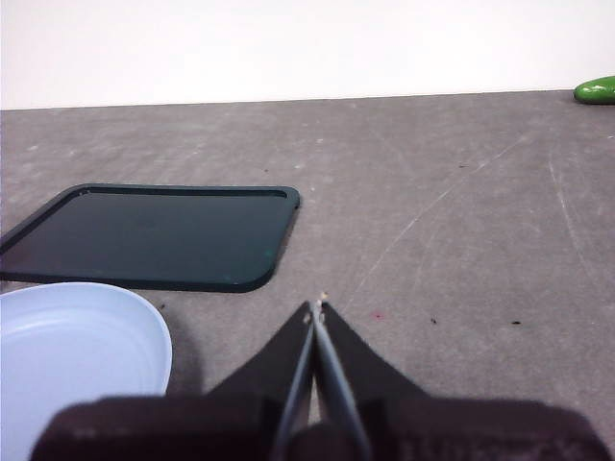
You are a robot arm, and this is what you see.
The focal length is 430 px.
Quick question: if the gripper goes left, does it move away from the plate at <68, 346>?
Nope.
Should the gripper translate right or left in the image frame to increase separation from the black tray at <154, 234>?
Right.
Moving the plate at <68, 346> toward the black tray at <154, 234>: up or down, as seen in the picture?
Up.
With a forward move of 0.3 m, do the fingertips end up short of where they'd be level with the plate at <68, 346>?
Nope.
